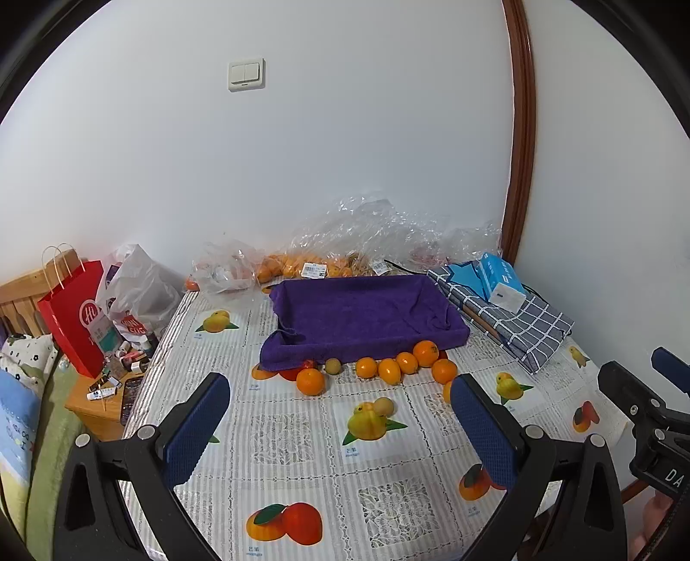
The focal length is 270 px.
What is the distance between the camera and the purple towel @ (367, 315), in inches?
20 in from the camera.
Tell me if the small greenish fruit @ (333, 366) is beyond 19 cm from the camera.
Yes
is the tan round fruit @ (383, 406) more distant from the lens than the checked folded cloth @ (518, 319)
No
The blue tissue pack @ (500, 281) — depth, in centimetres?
Depth: 50 cm.
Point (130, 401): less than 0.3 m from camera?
No
